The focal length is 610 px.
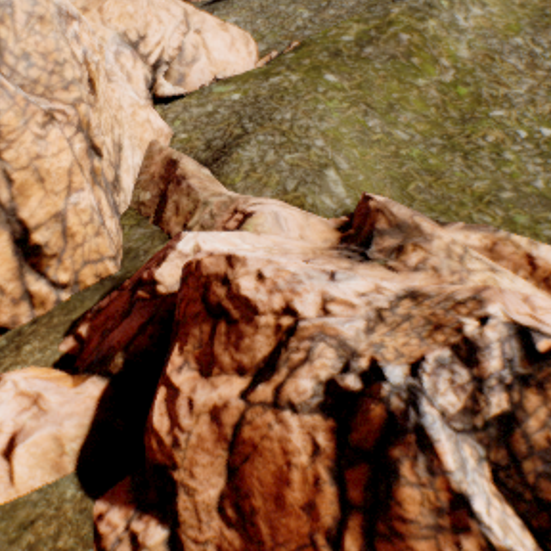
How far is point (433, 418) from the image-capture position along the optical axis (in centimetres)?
1558

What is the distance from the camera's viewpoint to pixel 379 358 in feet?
55.7

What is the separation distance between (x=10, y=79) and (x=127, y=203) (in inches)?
448

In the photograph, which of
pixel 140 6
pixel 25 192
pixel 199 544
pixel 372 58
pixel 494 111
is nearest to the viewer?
pixel 199 544

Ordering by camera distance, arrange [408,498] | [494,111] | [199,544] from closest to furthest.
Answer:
[408,498], [199,544], [494,111]

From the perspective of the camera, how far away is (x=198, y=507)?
17.5m

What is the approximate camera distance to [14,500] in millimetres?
19492

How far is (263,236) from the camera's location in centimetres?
2882

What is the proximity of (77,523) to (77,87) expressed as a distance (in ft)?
60.1

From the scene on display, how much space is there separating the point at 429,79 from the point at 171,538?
38.7 meters

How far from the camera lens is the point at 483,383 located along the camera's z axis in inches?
645

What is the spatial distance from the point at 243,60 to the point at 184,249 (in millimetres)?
31445

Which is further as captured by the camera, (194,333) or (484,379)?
(194,333)

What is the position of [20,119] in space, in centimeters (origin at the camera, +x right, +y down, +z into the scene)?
(-1074, -650, 2386)

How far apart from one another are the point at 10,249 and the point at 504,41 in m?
43.9

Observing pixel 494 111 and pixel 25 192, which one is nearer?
pixel 25 192

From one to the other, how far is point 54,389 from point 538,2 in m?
57.9

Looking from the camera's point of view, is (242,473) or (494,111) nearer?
(242,473)

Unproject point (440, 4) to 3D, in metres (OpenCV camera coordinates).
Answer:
(14.72, -24.27, 53.56)

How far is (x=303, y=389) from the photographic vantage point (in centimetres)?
1701

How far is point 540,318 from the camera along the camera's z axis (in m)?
17.4

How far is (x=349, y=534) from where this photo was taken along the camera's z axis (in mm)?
15692

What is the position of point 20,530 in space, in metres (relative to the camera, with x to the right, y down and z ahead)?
(-7.46, 7.18, 18.55)
